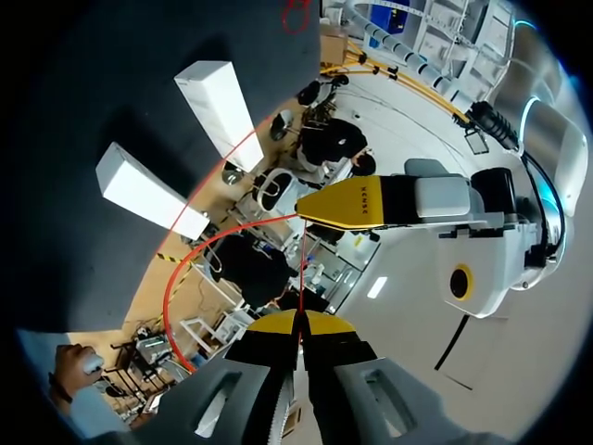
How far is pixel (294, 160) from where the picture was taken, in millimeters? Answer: around 2217 mm
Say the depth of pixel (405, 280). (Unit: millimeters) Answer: around 3240 mm
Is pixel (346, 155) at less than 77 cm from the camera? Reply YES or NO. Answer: NO
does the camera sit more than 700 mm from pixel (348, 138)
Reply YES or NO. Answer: YES
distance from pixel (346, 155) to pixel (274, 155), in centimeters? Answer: around 97.3 cm
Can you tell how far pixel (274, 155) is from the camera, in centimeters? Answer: around 217.7 cm
